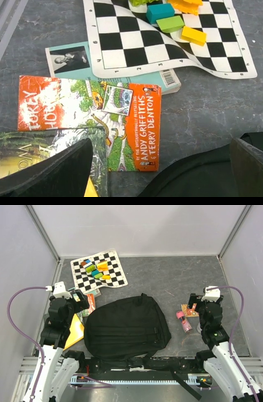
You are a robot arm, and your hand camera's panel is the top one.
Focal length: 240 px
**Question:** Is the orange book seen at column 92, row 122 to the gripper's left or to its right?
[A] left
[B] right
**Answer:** A

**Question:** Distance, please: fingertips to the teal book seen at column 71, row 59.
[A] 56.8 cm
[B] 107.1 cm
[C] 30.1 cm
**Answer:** C

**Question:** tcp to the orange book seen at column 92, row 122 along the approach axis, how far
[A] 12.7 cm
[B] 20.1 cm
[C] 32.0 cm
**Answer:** A

